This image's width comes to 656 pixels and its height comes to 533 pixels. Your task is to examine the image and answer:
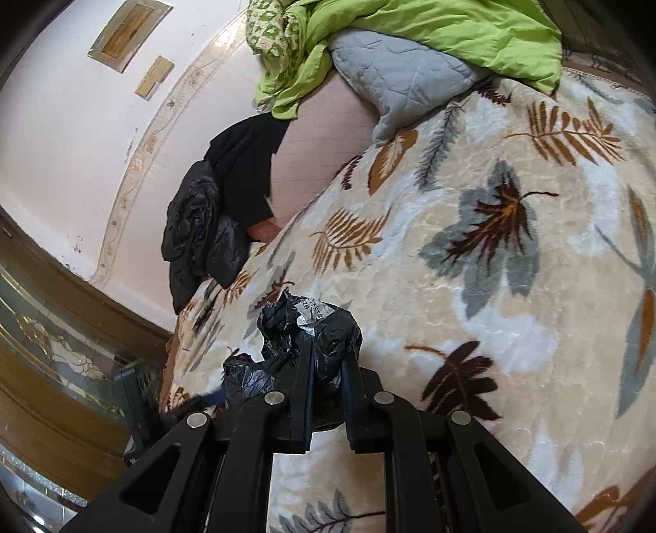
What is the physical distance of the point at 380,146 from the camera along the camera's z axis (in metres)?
0.450

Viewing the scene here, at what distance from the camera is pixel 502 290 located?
153 millimetres

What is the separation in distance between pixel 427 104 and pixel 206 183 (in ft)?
1.899

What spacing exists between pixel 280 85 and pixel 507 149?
55.8 centimetres

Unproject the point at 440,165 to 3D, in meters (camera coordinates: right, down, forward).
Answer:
(0.155, -0.156, 0.283)

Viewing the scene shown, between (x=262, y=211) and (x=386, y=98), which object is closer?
(x=386, y=98)

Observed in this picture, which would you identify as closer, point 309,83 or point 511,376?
point 511,376

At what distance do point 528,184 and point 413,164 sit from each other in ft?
0.616

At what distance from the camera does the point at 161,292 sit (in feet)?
3.643

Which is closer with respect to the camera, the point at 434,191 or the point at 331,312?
the point at 331,312

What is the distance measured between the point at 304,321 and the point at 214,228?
1.922 feet

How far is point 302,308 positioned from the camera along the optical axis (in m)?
0.143

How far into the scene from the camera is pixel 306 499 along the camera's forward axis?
167 millimetres

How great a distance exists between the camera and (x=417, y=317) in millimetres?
205

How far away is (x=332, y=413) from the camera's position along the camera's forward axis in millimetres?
107

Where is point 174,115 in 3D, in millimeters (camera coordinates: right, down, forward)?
(-536, -601, 634)

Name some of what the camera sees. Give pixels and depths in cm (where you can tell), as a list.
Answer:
- grey pillow (394, 70)
- crumpled black plastic bag (303, 331): 13.4 cm

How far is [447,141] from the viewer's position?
0.969ft
